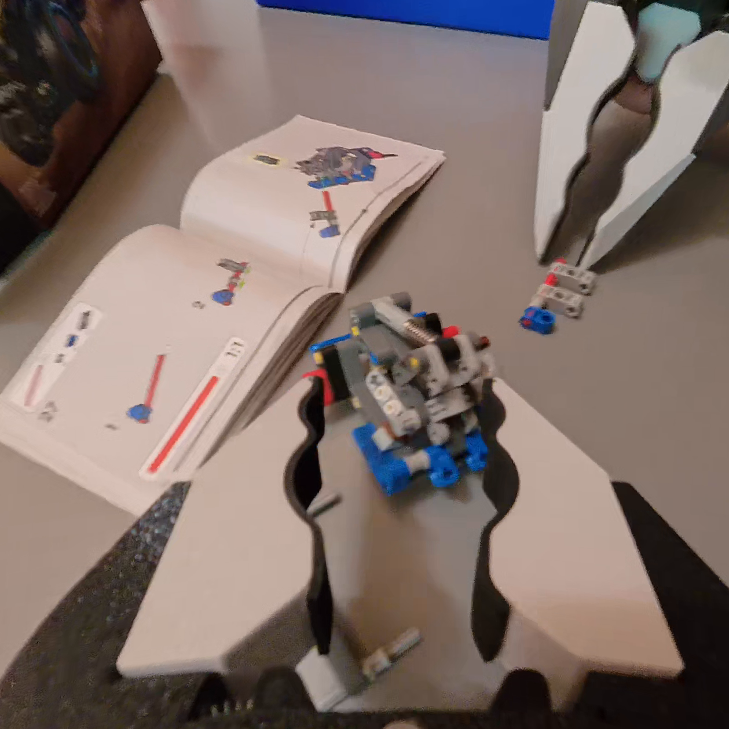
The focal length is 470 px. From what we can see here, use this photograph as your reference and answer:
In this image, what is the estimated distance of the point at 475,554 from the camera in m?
0.16

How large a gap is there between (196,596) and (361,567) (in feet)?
0.34

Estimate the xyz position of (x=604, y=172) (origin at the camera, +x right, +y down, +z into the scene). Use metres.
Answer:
(0.146, -0.110, 0.288)

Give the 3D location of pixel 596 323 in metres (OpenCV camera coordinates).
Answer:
(0.113, -0.017, 0.220)

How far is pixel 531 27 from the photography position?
385 mm

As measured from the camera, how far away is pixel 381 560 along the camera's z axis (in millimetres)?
163

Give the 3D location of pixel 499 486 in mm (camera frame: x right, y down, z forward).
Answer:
(31, 28, 98)

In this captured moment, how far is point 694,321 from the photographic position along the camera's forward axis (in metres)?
0.21

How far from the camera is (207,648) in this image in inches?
2.39

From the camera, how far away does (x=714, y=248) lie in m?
0.24

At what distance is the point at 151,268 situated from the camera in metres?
0.24

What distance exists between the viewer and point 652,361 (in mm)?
204

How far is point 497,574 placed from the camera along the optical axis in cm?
6.8
